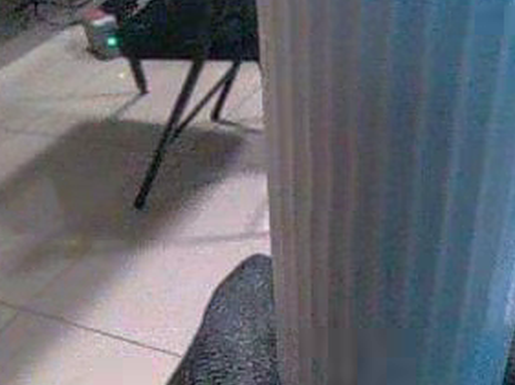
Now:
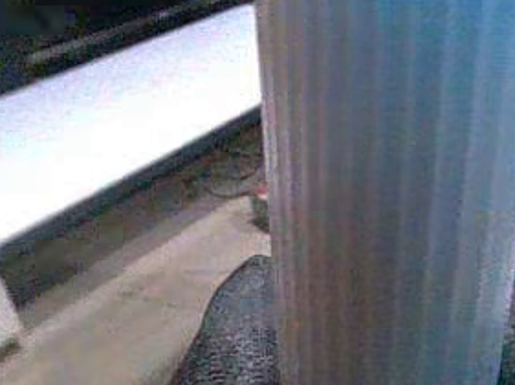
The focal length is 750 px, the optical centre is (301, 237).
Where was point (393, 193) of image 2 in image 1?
moved
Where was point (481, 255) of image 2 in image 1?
on the gripper
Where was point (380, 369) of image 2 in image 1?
on the gripper
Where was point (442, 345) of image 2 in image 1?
on the gripper
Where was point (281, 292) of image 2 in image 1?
on the gripper
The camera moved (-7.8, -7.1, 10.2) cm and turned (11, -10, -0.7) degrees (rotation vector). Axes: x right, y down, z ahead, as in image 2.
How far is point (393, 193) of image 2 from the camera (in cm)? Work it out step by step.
Match in image 1: it moved, so can't triangulate
Estimated depth ~ 5.5 cm
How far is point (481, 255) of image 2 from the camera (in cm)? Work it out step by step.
Match in image 1: it moves with the camera, so can't triangulate
Estimated depth ~ 5.9 cm
